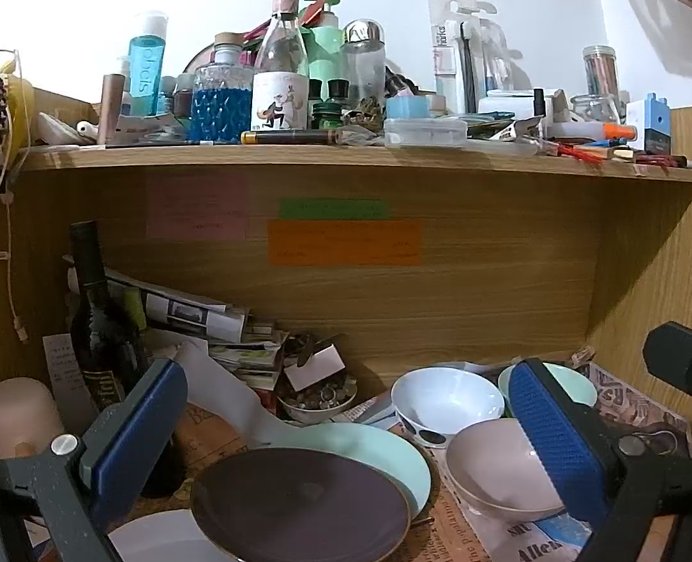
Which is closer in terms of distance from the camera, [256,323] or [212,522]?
[212,522]

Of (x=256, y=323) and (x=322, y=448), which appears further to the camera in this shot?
(x=256, y=323)

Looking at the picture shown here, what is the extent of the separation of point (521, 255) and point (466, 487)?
344mm

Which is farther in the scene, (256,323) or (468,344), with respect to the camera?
(468,344)

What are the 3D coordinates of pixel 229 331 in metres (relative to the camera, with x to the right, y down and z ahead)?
(-0.124, 0.055, 0.405)

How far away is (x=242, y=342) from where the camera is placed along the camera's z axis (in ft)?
1.432

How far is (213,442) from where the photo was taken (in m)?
0.378

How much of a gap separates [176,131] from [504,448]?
473 mm

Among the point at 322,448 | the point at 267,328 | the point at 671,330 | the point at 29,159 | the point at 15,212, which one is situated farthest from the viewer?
the point at 267,328

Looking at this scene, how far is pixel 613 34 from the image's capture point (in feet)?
1.479

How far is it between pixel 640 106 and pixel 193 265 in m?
0.634

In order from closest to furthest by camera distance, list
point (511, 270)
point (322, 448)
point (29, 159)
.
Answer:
point (29, 159) < point (322, 448) < point (511, 270)

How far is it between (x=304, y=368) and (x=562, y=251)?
419 mm

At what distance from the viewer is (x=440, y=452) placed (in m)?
0.428

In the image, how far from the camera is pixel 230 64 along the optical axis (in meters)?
0.309

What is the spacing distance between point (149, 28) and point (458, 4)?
380 mm

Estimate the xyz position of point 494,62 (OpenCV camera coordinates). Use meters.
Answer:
(0.197, -0.283, 0.432)

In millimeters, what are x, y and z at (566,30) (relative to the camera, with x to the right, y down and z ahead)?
(361, -397, 466)

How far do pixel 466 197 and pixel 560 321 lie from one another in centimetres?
26.7

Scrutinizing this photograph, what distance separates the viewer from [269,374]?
449mm

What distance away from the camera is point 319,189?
1.625 ft

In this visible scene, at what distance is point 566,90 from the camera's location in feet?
1.625

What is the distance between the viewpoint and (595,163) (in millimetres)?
298
